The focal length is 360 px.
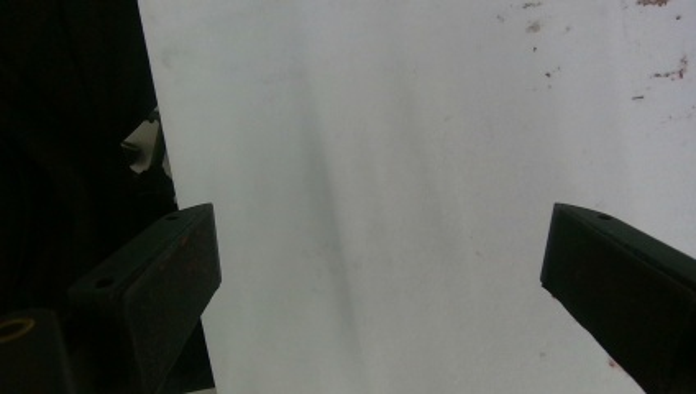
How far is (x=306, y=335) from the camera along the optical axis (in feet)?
0.595

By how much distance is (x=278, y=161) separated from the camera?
0.177m

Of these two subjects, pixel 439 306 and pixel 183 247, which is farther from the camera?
pixel 439 306

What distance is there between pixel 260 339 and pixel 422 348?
8.3 centimetres

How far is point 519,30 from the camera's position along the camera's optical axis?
16.5cm

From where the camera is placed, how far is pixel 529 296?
172mm

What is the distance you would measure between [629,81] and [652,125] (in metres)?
0.023

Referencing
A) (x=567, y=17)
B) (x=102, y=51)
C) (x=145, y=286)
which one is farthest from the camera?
(x=102, y=51)

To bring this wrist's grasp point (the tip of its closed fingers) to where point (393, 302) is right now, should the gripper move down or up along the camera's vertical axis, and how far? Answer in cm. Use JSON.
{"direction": "down", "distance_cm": 4.6}

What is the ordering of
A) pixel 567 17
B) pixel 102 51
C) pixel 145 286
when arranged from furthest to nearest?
pixel 102 51 → pixel 567 17 → pixel 145 286

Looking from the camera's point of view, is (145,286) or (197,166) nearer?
(145,286)

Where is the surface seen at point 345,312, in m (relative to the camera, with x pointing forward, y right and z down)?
(0.179, -0.001, 0.058)

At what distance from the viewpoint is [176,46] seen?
17.7cm

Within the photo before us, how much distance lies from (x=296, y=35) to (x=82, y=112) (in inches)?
9.68

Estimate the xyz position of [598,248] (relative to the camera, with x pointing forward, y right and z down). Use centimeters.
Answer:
(7.7, 5.4, 1.1)

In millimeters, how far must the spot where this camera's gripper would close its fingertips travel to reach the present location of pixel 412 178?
67

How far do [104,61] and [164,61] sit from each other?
0.599ft

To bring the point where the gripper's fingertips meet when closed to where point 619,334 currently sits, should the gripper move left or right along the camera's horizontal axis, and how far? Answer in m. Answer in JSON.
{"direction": "right", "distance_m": 0.047}

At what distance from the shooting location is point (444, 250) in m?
0.174

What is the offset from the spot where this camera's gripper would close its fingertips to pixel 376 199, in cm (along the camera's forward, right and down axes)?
(6.2, 0.5, -0.5)

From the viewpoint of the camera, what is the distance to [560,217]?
0.291 ft

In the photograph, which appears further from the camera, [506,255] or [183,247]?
[506,255]

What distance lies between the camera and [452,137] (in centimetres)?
17.0

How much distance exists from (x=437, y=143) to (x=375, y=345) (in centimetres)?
10.5

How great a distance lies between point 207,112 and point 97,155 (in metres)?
0.207

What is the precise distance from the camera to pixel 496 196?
17.1cm

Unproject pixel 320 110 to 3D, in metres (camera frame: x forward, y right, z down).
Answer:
(0.174, -0.013, -0.042)
